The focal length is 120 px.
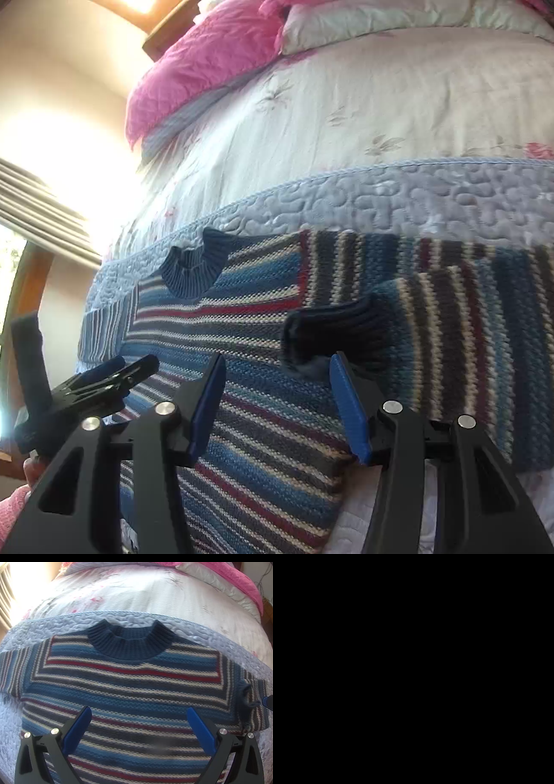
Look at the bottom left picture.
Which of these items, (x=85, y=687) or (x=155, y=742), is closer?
(x=155, y=742)

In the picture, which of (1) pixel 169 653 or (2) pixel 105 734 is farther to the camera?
(1) pixel 169 653

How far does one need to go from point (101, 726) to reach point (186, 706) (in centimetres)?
15.3

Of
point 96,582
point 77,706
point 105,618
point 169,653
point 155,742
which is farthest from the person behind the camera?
point 96,582

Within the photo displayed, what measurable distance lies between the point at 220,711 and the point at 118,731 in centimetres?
19.8

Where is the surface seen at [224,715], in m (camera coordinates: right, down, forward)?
(0.181, 0.087, 0.172)

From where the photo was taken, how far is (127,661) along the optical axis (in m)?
0.22

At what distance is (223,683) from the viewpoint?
0.19 m

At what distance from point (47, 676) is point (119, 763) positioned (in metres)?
0.24

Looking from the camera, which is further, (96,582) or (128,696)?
(96,582)

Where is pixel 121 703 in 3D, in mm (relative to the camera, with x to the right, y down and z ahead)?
(-27, 53, 192)

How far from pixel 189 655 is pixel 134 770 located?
0.24 meters

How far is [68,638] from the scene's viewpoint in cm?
23.8

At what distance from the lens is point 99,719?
0.582 ft

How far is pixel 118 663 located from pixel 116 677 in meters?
0.03

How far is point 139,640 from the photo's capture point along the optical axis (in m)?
0.23

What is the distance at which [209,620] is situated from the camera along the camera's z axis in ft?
0.91

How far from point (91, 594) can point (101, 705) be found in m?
0.34

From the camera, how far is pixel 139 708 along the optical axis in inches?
7.40

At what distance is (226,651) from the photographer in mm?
229

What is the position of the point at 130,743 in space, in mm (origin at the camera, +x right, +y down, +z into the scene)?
(-11, 115, 161)

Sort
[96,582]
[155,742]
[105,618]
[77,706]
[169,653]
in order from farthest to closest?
[96,582], [105,618], [169,653], [77,706], [155,742]

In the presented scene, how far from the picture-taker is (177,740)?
16.3cm
